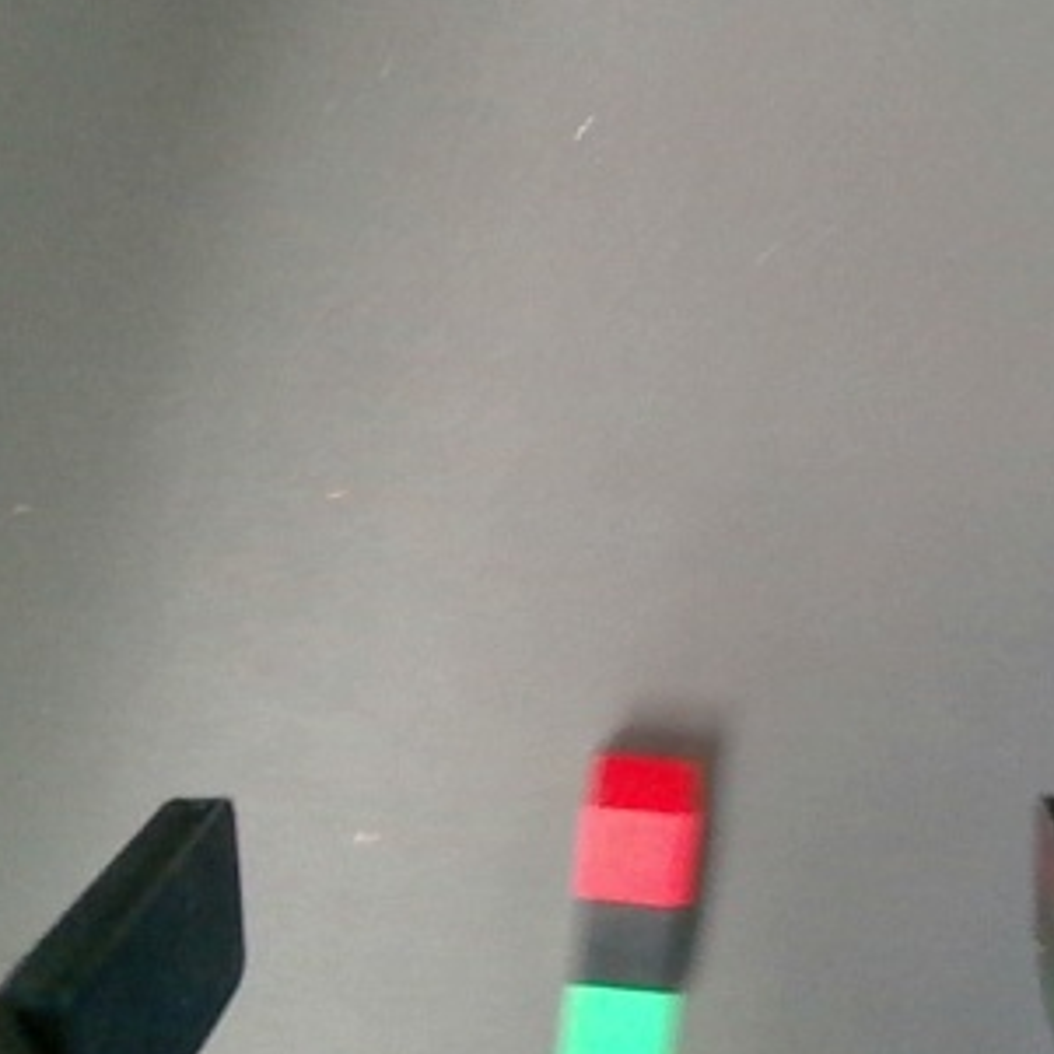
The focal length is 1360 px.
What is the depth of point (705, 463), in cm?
45.1
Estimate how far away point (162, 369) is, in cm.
44.0
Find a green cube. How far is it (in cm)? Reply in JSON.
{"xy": [614, 1031], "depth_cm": 48.2}
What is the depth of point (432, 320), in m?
0.438
